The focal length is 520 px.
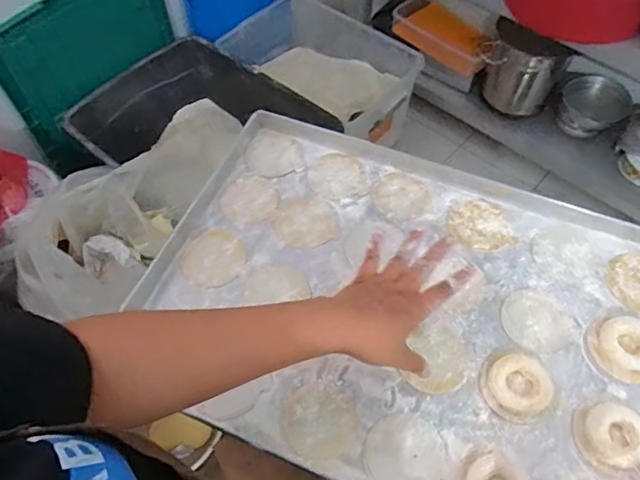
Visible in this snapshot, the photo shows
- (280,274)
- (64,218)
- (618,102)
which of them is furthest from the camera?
(618,102)

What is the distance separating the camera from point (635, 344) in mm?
558

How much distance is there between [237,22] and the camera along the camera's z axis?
1.644 m

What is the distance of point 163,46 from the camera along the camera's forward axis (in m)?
1.442

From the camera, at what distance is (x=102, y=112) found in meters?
1.421

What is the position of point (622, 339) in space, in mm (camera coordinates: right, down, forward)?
(328, 108, 565)

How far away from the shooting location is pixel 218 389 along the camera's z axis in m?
0.425

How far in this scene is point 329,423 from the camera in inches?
20.91

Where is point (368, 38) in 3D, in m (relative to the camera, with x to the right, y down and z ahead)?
(0.168, -0.703, 1.813)

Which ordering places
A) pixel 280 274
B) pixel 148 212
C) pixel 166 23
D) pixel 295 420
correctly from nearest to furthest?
pixel 295 420 → pixel 280 274 → pixel 148 212 → pixel 166 23

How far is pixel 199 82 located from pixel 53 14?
1.415 feet

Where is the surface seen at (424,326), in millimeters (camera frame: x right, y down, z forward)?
(117, 97, 582)

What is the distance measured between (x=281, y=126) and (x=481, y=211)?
29.6 cm

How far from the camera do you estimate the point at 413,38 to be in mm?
1759

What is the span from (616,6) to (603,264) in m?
0.983

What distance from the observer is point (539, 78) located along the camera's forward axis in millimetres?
1588

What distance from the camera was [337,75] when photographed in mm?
1655

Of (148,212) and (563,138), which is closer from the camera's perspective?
(148,212)

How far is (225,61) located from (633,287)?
4.060 feet

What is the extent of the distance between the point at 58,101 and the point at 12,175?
10.13 inches

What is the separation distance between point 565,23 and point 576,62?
19.2 centimetres

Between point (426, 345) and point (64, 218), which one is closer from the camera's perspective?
point (426, 345)

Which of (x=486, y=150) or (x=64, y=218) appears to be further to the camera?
(x=486, y=150)
